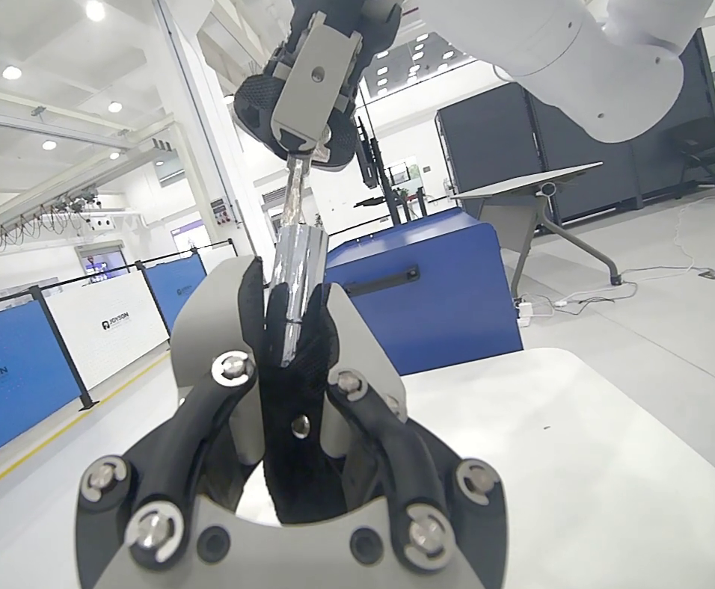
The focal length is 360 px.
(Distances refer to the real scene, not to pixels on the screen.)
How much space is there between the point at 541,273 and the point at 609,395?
2846mm

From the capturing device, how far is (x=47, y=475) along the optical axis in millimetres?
1843

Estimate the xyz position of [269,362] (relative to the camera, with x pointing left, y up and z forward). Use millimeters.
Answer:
(27, -21, 109)

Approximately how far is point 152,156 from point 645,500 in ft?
21.699

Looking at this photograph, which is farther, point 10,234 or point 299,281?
point 10,234

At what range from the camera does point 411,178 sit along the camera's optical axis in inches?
222.77

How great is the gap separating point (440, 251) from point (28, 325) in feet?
11.546

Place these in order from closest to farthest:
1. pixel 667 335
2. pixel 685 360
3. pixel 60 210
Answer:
1. pixel 685 360
2. pixel 667 335
3. pixel 60 210

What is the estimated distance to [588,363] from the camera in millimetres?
1698

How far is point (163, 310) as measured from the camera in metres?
4.364

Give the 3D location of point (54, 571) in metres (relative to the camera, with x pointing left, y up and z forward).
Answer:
(1.123, -1.055, 1.104)

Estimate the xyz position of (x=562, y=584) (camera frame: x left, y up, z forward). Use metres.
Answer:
(-0.147, -0.206, 0.265)

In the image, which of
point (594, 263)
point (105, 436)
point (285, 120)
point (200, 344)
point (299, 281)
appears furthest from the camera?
point (594, 263)

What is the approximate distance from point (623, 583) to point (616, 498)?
8.2cm

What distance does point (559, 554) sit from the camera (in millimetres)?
289

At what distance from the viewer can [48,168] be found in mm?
4872

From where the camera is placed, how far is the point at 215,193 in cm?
502.0

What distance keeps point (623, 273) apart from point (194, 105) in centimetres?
498.3

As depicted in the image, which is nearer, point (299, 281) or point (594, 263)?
point (299, 281)

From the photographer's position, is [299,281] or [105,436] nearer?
[299,281]

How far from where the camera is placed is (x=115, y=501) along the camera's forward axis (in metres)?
0.060

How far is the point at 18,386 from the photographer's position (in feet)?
7.830

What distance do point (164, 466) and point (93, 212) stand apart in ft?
23.315
